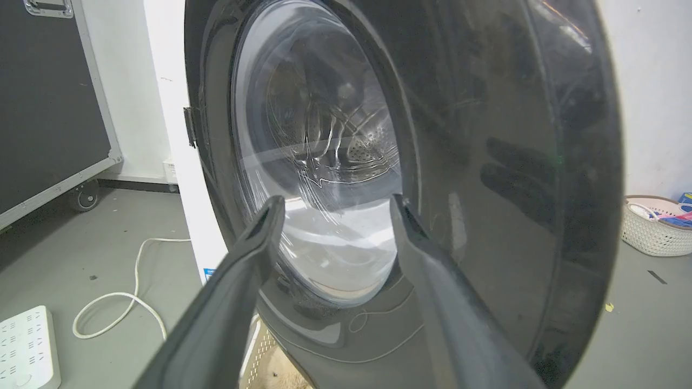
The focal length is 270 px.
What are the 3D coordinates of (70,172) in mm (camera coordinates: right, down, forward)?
(-946, -56, 876)

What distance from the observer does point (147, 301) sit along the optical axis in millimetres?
662

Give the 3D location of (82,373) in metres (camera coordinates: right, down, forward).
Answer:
(-0.529, 0.375, 0.500)

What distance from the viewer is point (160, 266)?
0.772 metres

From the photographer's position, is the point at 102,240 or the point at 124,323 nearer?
the point at 124,323

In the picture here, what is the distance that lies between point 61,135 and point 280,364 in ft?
3.383

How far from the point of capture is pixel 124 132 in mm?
1043

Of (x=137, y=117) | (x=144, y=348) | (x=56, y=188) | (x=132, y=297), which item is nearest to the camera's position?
(x=144, y=348)

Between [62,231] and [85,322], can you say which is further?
[62,231]

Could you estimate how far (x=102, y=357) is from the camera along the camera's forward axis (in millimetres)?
530

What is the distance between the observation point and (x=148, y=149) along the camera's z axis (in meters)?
1.074

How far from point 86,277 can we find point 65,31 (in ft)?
2.573

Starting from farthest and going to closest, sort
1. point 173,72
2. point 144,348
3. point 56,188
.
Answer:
point 56,188, point 144,348, point 173,72

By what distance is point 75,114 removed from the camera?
87.2cm

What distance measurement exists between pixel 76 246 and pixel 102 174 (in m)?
0.437

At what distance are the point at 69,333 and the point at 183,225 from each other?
0.431 metres

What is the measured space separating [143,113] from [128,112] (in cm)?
6.2

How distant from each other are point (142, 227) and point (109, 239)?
0.332 ft

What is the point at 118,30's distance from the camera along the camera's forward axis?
87.6 centimetres

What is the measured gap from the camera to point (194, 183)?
48.1cm

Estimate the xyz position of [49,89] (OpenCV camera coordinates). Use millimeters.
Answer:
(-918, -312, 772)

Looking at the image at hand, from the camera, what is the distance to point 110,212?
1010mm
